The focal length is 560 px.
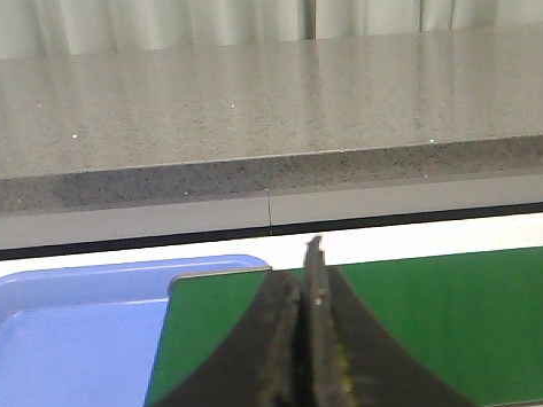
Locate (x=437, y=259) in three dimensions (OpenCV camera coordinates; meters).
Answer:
(0.128, 0.043, 0.429)

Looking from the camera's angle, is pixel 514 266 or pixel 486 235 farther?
pixel 486 235

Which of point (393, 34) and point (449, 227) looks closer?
point (449, 227)

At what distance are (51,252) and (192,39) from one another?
633mm

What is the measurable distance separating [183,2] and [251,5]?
0.436 ft

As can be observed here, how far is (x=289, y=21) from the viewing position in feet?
3.683

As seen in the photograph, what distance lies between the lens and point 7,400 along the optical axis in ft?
1.417

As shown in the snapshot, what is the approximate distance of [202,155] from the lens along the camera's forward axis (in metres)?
0.598

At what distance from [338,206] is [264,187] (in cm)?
8.5

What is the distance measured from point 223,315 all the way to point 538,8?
1044 mm

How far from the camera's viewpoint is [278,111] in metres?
0.715

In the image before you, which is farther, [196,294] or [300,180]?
[300,180]

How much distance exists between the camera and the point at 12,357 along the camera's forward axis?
475 mm

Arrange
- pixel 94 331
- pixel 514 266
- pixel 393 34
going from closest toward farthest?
pixel 514 266 → pixel 94 331 → pixel 393 34

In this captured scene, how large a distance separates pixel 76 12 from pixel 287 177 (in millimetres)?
713

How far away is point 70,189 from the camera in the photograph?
0.591m

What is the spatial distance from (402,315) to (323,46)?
0.778 meters

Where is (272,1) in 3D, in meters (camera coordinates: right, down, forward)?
(0.002, -0.399, 1.097)

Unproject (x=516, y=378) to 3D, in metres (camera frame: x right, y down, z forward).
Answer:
(0.138, 0.099, 0.318)

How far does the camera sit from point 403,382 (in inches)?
2.92

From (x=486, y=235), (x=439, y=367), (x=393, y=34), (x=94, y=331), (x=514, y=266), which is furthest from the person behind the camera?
(x=393, y=34)

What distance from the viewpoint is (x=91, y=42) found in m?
1.117

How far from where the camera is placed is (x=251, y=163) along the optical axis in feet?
1.916
